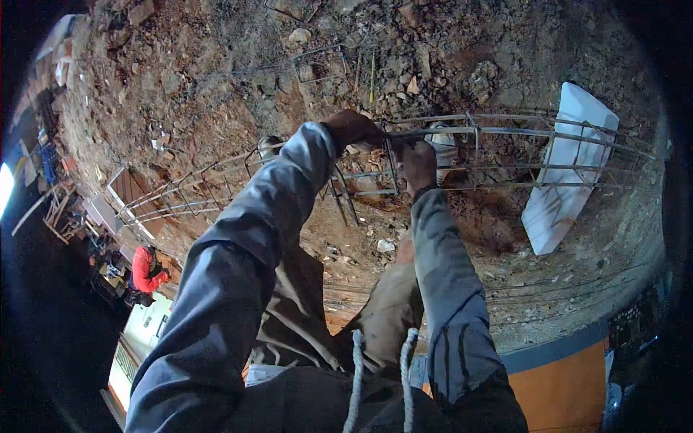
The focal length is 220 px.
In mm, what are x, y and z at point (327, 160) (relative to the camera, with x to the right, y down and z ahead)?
(-17, -67, 290)

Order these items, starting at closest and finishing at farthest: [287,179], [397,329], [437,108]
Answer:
1. [287,179]
2. [397,329]
3. [437,108]

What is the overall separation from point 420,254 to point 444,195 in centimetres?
10.7

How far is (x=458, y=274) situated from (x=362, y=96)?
1.763 ft

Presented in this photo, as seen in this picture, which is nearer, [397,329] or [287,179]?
[287,179]

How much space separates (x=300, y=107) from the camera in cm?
66.8

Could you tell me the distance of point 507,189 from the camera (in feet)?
2.139

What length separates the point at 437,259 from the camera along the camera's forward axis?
30.2 cm

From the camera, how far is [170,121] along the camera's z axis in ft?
2.387

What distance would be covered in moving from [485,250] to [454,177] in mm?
513

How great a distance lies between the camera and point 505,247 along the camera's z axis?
89.6 centimetres

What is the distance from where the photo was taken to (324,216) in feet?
3.372

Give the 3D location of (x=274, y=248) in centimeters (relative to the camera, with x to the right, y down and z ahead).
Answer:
(-7.5, 4.2, 24.0)

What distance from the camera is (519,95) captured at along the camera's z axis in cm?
40.5

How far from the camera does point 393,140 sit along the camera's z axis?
1.264ft

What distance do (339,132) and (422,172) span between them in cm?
15.2

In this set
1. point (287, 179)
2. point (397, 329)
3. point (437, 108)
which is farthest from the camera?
point (437, 108)

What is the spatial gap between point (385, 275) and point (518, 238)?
800 mm

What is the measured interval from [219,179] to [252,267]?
897 mm

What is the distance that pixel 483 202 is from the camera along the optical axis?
0.741 meters

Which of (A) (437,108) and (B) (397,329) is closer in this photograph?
(B) (397,329)

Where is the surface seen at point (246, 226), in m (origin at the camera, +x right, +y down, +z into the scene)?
(-0.096, 0.016, 0.214)
